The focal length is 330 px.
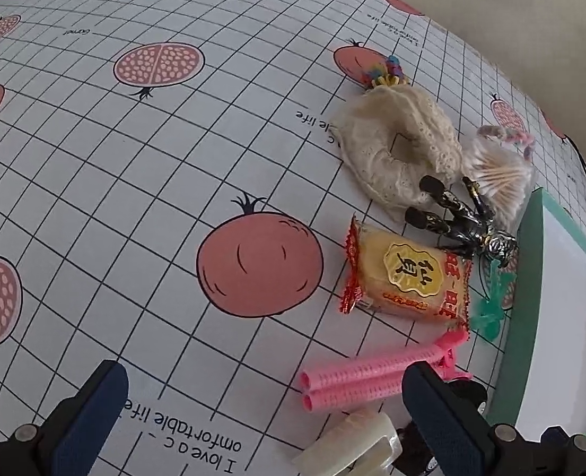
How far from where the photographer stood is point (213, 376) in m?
0.151

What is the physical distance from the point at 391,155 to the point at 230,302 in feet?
0.484

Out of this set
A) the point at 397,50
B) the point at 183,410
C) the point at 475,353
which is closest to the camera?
the point at 183,410

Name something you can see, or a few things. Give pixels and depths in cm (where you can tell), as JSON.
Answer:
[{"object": "colourful hair tie", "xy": [386, 70]}, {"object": "roller", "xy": [370, 375], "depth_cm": 15.6}]

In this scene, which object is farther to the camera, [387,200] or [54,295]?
[387,200]

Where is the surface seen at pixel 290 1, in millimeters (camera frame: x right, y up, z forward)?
(4, 255, 283)

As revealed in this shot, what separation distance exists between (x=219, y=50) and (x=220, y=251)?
0.172 metres

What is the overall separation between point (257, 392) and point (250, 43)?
0.263m

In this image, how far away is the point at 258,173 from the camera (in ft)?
0.645

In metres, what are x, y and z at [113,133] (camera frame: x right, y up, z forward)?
(-0.115, 0.071, 0.181)

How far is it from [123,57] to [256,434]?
0.924ft

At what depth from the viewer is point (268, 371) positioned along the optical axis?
15.9cm

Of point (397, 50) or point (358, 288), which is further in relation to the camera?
point (397, 50)

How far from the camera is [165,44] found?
0.719 ft

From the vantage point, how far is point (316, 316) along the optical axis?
17.7cm

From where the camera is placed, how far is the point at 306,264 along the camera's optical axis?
0.185m

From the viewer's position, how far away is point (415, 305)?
180 millimetres

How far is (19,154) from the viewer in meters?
0.158
